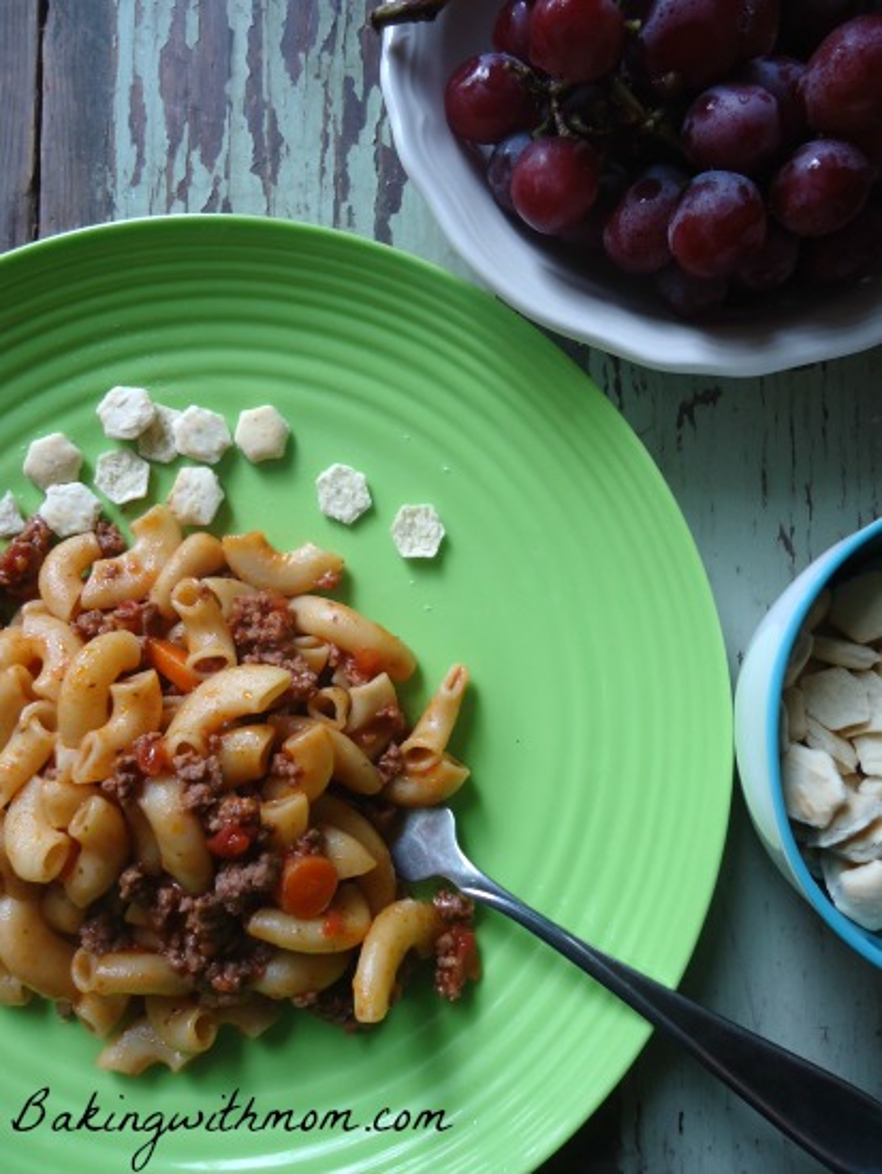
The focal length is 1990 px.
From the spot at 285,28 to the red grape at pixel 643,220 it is 13 cm.
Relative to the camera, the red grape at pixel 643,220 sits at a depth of 46 cm.
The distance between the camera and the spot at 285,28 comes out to 53 cm.
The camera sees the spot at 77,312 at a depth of 52 cm.
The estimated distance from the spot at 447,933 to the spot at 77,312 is 19 cm.
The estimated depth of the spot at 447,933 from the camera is 50 cm.
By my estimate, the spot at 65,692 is 48 cm from the camera.
